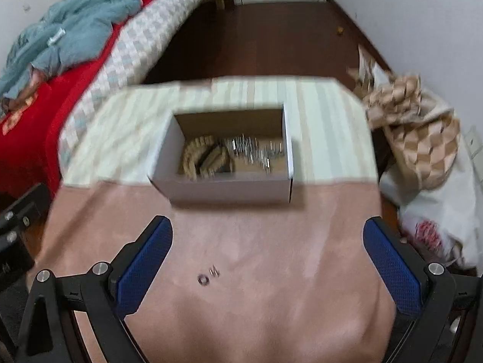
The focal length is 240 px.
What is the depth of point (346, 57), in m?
1.35
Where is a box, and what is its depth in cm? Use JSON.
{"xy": [248, 184], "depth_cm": 27.8}
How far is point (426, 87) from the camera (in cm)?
83.5
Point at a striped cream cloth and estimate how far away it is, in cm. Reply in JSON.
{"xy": [325, 116], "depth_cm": 41.0}
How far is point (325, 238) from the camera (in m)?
0.29
